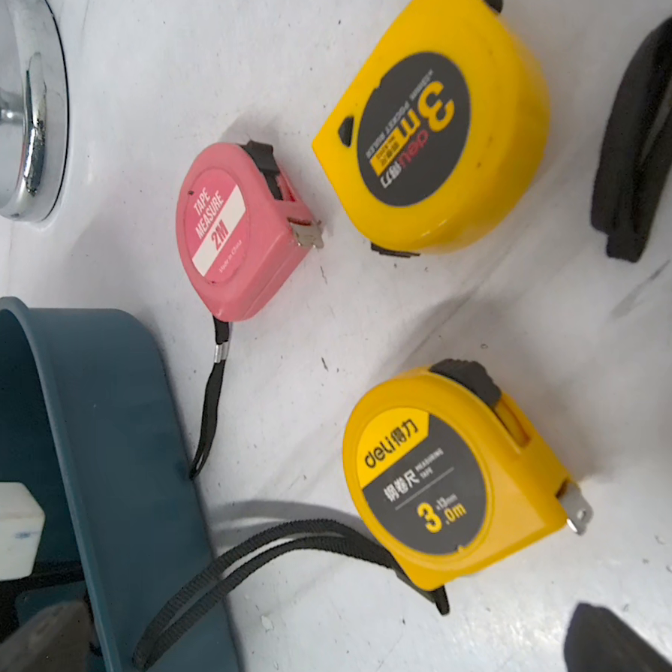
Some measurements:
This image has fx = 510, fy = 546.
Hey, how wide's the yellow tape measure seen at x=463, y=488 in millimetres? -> 57 millimeters.
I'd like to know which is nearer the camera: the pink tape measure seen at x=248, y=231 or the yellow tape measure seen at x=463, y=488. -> The yellow tape measure.
